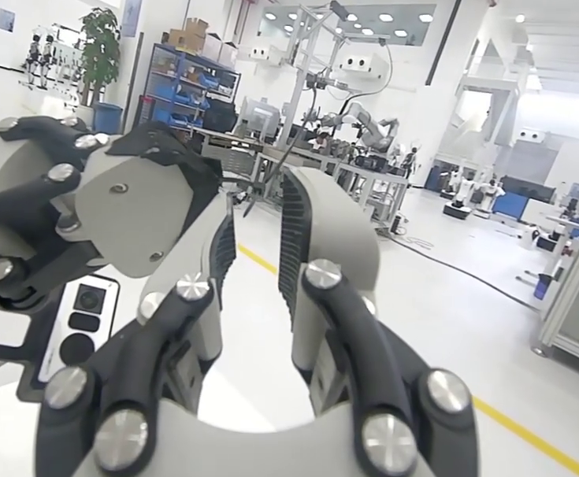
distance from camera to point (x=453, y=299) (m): 3.3
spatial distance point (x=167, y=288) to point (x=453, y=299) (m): 3.5
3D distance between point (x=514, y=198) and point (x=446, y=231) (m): 1.9
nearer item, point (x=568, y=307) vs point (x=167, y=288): point (x=167, y=288)
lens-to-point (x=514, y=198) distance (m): 6.5
